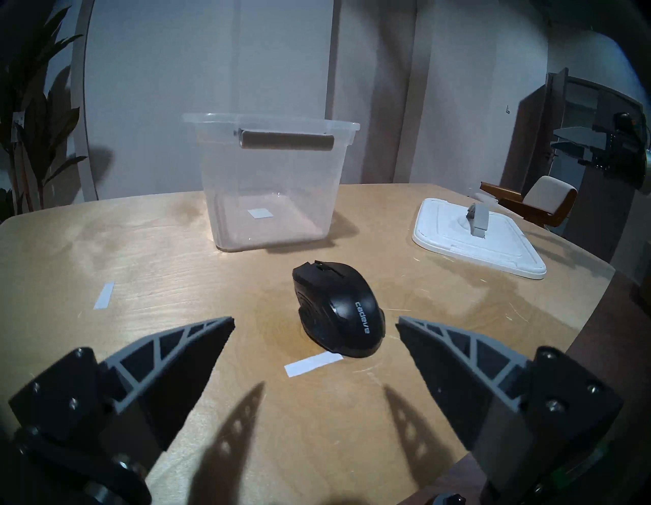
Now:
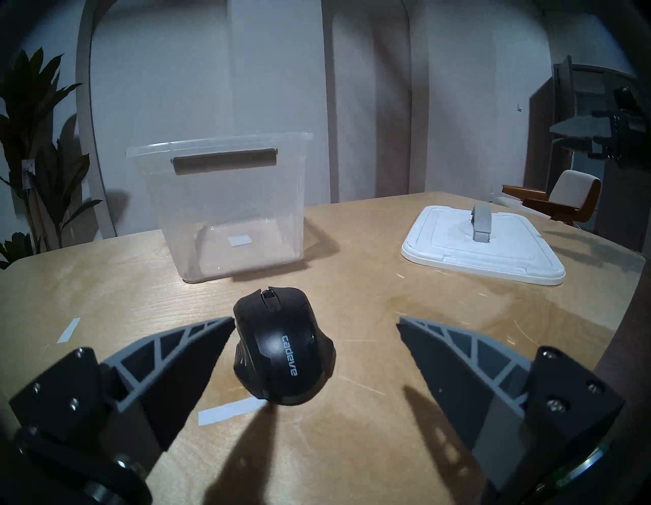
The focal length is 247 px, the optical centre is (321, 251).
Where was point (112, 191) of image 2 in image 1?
[97, 148]
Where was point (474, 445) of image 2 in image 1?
on the gripper
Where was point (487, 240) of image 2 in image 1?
[483, 236]
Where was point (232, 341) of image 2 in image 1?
[294, 307]
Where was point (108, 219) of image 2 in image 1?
[90, 177]
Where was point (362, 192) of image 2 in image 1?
[349, 173]
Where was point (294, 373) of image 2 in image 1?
[367, 331]
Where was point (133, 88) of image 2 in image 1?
[131, 44]
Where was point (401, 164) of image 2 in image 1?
[390, 151]
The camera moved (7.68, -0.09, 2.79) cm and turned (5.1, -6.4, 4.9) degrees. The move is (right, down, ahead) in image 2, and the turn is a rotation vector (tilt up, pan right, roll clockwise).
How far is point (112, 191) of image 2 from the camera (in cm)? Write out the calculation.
Same point in image 1: (97, 148)
Lens distortion: too large to triangulate
Depth ≈ 122.1 cm
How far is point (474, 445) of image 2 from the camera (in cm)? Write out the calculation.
Same point in image 1: it moves with the camera, so can't triangulate
Depth ≈ 6.2 cm
